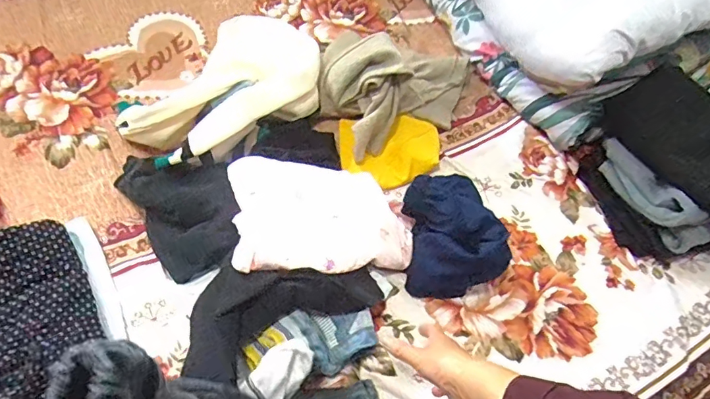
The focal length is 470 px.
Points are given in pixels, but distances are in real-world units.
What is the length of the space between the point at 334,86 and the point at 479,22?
32.1cm

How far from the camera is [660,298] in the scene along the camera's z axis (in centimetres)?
74.6

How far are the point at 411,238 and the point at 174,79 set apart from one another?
577mm

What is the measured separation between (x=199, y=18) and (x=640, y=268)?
972 mm

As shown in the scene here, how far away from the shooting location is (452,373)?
0.48m

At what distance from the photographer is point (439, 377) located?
494 millimetres

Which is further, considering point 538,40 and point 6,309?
point 538,40

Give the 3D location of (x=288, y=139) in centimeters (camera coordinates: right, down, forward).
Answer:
(-11.2, -10.1, 79.2)

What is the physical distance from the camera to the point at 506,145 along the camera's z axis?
2.919 feet

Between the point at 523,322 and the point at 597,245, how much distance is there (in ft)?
0.67

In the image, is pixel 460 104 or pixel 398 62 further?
pixel 460 104

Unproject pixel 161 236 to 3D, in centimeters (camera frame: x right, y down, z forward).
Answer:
(-29.6, 5.7, 72.0)

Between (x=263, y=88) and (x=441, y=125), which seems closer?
(x=263, y=88)

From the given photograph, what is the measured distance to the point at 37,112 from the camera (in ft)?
2.87

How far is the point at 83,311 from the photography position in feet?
2.08

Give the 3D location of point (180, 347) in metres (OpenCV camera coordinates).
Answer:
(-0.251, 0.213, 0.679)

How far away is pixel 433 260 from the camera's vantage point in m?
0.72

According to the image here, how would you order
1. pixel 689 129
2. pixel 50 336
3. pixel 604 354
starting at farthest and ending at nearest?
pixel 689 129, pixel 604 354, pixel 50 336

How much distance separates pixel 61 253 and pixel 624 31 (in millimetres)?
873

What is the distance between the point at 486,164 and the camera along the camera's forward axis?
865 millimetres

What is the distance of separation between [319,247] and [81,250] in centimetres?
38.3

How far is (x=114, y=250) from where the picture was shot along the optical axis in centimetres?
75.1

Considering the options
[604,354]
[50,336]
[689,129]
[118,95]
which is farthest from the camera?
[118,95]
